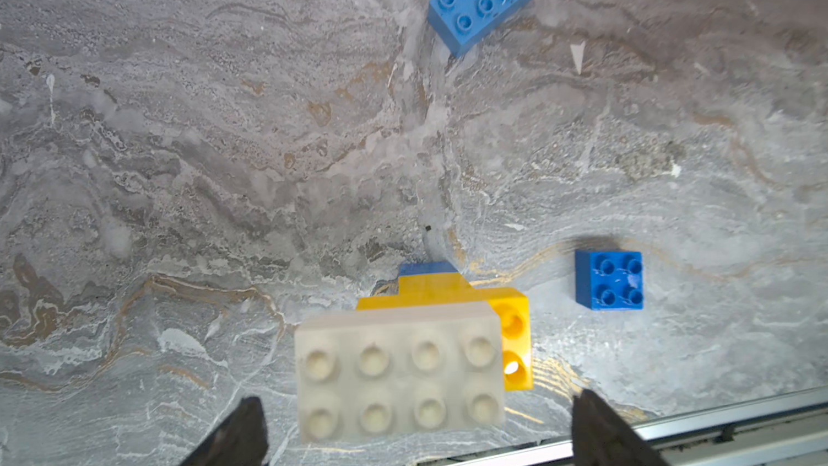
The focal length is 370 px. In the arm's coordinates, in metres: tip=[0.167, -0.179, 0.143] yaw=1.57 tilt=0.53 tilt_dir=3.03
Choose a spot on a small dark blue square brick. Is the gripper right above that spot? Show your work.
Small dark blue square brick: at (607, 271)
Where the gripper would land: (405, 299)
Error right in the image ~ 0.116 m
Error up in the image ~ 0.017 m
Image right, in the arm's axes = (cos(yaw), sin(yaw)) = (cos(1.57), sin(1.57)) = (0.001, 1.000)
Image up, in the arm's axes = (-sin(yaw), cos(yaw)) = (-1.000, 0.001)
Move = error right * image right + error up * image up = 0.116 * (0.001, 1.000) + 0.017 * (-1.000, 0.001) = (-0.017, 0.116) m
Target = tip + move = (0.167, -0.179) + (-0.017, 0.116) = (0.150, -0.063) m
Length of the move = sqrt((-0.017)**2 + 0.116**2) = 0.117 m
Lined up (within 0.02 m)? 0.117 >= 0.02, so no
